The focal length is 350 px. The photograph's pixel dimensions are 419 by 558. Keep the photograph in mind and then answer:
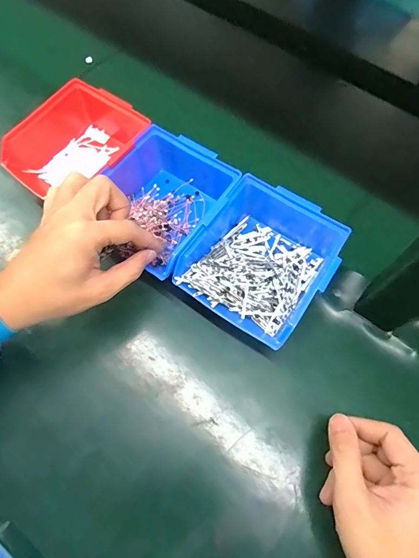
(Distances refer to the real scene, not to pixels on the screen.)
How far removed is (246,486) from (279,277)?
0.198 meters

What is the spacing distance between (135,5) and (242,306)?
1.193 metres

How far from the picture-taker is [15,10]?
574 mm

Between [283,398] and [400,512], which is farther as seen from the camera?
[283,398]

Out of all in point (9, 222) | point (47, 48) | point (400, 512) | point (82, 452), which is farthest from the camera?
point (47, 48)

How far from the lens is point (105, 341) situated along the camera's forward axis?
0.361m

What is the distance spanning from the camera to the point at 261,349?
1.193 ft

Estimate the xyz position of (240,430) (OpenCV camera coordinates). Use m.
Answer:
(0.028, 0.139, 0.326)

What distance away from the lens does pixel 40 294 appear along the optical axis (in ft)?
0.887

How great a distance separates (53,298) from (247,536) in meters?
0.249

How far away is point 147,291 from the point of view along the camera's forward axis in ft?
1.230

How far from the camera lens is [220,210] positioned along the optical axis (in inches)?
13.52

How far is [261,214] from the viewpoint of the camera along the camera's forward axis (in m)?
0.412

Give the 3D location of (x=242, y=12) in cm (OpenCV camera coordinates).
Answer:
(5.8, -47.3, 62.9)

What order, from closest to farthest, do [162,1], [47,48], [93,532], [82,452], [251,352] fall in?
[93,532]
[82,452]
[251,352]
[47,48]
[162,1]

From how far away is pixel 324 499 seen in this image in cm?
29.1

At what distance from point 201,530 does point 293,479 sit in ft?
0.288

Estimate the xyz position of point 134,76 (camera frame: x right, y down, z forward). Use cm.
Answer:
(-11.9, -32.1, 56.2)

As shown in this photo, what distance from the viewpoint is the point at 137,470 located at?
31.1cm

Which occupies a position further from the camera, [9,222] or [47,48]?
[47,48]

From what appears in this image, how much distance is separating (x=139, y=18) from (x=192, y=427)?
1.291 metres

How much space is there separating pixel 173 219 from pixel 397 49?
1159 millimetres

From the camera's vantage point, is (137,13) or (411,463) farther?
(137,13)
